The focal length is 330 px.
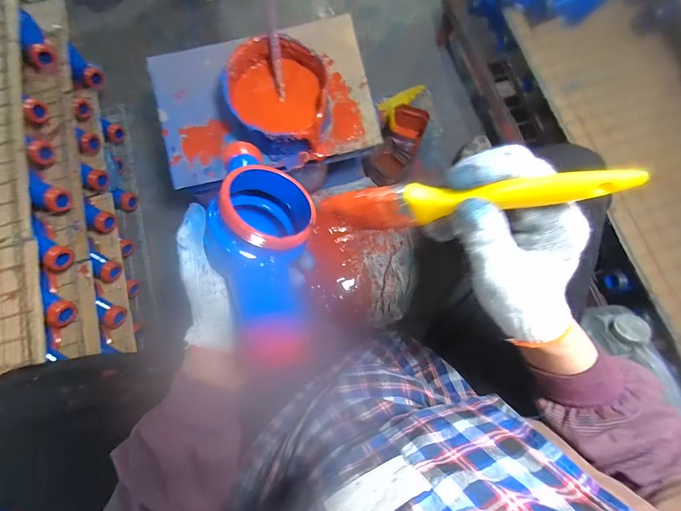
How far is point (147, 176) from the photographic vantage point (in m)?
0.832

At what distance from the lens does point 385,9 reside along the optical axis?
3.116 ft

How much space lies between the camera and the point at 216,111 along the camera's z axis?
1.969 feet

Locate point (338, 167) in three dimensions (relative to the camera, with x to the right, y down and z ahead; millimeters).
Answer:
(-6, -224, 843)

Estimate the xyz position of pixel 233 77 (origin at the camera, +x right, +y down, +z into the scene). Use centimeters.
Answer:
(-16.8, -27.9, 52.4)

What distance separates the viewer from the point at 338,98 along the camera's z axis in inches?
23.46

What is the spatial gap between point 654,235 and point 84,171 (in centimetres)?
108.6

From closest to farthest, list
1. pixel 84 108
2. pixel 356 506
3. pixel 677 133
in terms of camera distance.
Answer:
pixel 356 506, pixel 677 133, pixel 84 108

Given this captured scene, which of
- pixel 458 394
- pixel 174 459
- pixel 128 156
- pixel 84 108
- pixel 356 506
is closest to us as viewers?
pixel 356 506

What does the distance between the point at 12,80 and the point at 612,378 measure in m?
0.897

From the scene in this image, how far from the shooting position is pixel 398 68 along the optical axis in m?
0.936

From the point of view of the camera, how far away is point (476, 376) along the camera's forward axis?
67.7 centimetres

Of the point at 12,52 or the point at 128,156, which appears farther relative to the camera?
the point at 128,156

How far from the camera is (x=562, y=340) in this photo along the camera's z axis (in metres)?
0.237

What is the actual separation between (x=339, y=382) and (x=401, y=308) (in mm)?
383

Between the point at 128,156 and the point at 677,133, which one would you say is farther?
the point at 128,156

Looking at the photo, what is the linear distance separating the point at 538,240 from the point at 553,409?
0.173m

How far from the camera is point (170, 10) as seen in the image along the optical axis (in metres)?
0.952

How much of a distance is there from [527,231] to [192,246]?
25.4cm

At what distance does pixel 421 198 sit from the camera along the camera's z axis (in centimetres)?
21.1

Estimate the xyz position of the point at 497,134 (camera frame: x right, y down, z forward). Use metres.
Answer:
(0.401, -0.308, 0.850)

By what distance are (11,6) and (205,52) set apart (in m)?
0.360

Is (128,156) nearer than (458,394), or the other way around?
(458,394)
